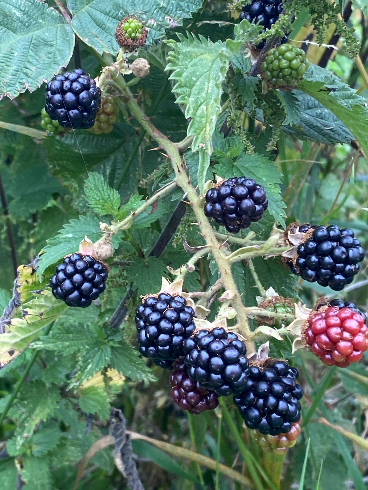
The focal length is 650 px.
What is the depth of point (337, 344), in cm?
18.3
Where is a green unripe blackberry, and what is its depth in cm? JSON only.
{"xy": [284, 66], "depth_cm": 21.0}
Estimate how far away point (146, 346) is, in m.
0.188
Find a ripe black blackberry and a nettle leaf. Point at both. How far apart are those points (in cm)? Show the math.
Ripe black blackberry: at (164, 327), depth ~ 18.1 cm
Nettle leaf: at (199, 89), depth ~ 19.1 cm
Offset across the image ~ 7.0 cm
Depth offset = 19.1 - 18.1 = 1.0 cm
Total distance = sqrt(offset across the image**2 + depth offset**2) = sqrt(7.0**2 + 1.0**2) = 7.1 cm
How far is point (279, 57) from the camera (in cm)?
21.1
